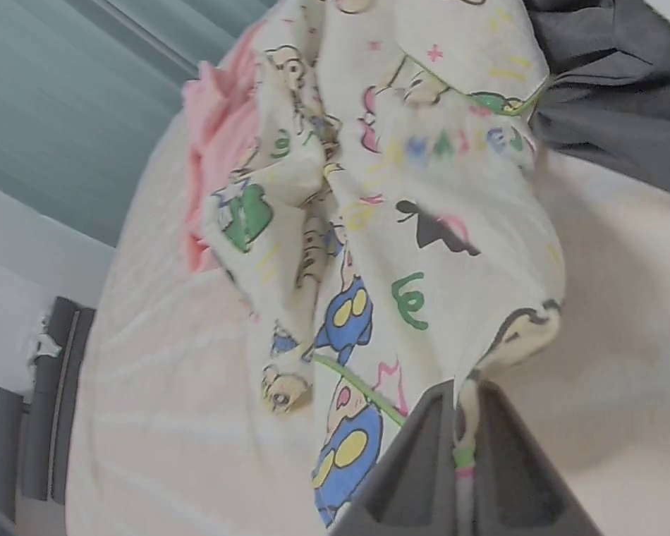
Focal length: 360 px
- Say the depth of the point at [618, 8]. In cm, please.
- around 9.0 centimetres
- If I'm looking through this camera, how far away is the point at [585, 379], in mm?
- around 105 millimetres
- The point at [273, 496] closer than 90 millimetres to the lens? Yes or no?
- no
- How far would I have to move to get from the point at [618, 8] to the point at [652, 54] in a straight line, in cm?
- around 3.5 centimetres
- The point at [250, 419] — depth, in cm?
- around 25.7 centimetres
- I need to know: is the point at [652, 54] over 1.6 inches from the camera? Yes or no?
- yes
